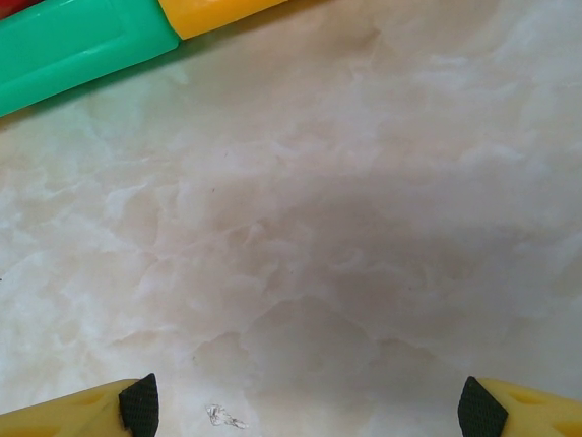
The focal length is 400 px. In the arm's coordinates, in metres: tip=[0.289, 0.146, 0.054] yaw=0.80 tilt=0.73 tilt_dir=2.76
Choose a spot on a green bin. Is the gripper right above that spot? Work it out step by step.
Green bin: at (71, 46)
Going straight down, the gripper lands at: (349, 378)
Offset right in the picture ~ -0.094 m
Offset up in the picture ~ 0.122 m
Picture right, in the arm's axes = (cos(yaw), sin(yaw)) = (cos(0.80), sin(0.80)) = (0.697, 0.717)
Picture up, in the arm's axes = (-sin(yaw), cos(yaw)) = (-0.717, 0.697)
Move = offset right * picture right + offset up * picture up = -0.094 * (0.697, 0.717) + 0.122 * (-0.717, 0.697) = (-0.153, 0.018) m
New position = tip + move = (0.289, 0.146) + (-0.153, 0.018) = (0.136, 0.164) m
Length of the move = sqrt((-0.153)**2 + 0.018**2) = 0.154 m
Lined up (within 0.02 m)? 0.154 >= 0.02, so no
